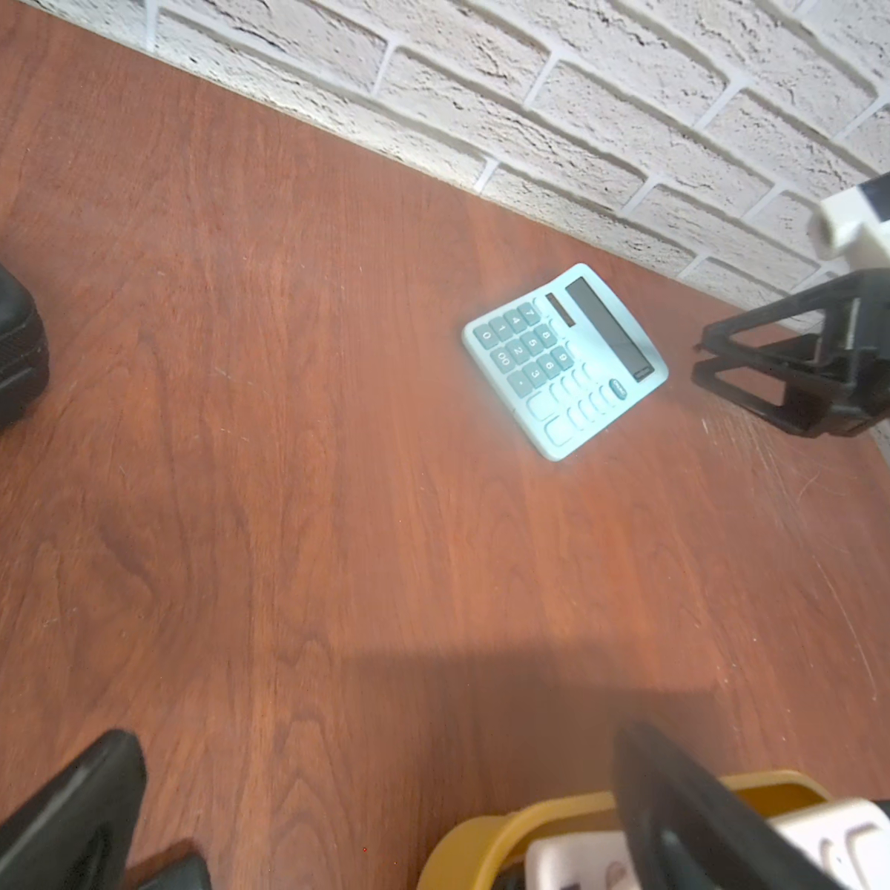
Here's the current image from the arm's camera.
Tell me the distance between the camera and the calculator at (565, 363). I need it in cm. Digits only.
39.7
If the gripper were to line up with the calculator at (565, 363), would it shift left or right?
right
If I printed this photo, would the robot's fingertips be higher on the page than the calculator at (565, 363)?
no
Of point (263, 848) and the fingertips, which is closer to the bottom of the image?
point (263, 848)
